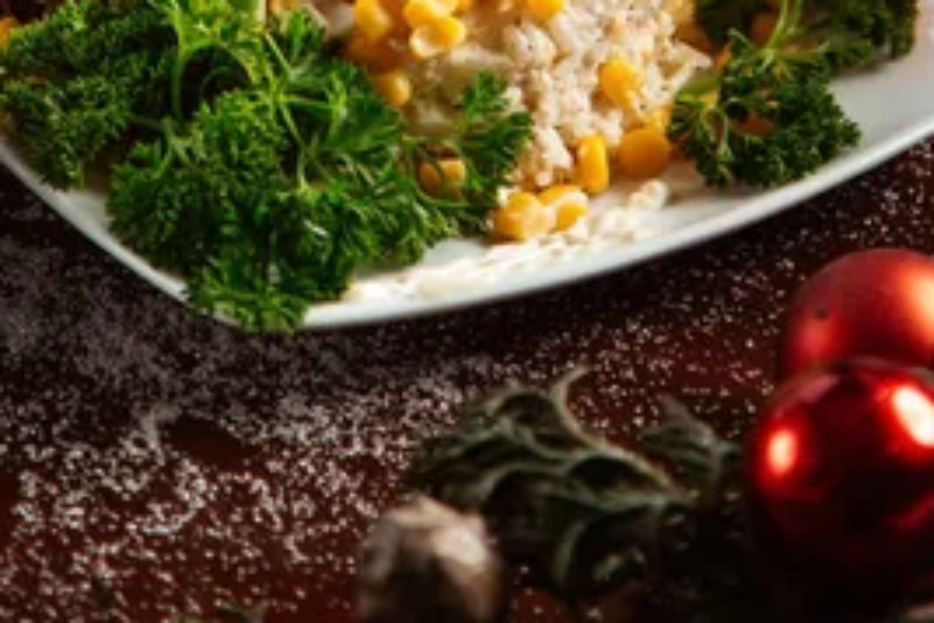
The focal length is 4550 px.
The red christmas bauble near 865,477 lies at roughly 82.4 cm from the camera.
